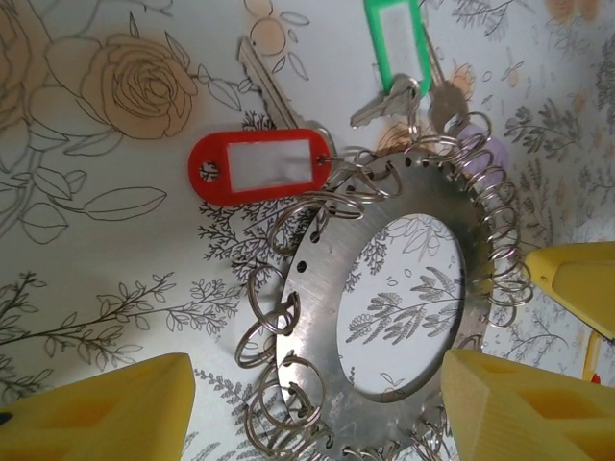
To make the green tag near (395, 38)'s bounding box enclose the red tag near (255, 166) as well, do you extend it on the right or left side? left
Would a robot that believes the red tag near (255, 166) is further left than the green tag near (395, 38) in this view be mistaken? no
